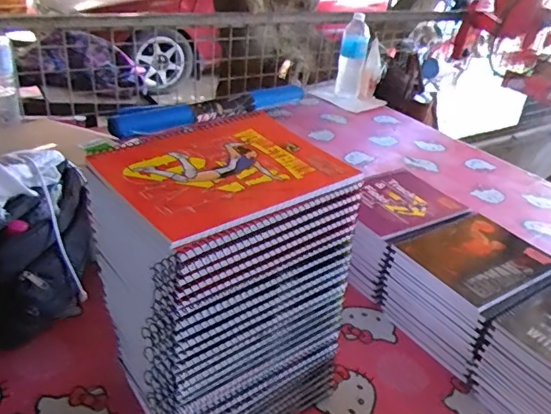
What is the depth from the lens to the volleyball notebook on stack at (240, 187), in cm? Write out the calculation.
Edge pixels: (88, 156), (359, 179)
Physical span across the view ≈ 24.4 cm
Apparent span = √((359 − 88)² + (179 − 156)²) = 272 px
Focal length ≈ 490 px
Depth = focal length × physical span / apparent span = 490 × 24.4 / 272 = 44.0 cm
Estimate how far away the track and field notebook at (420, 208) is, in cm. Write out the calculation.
Edge pixels: (358, 220), (469, 209)
Physical span across the view ≈ 18.1 cm
Apparent span = √((469 − 358)² + (220 − 209)²) = 112 px
Depth = focal length × physical span / apparent span = 490 × 18.1 / 112 = 79.2 cm
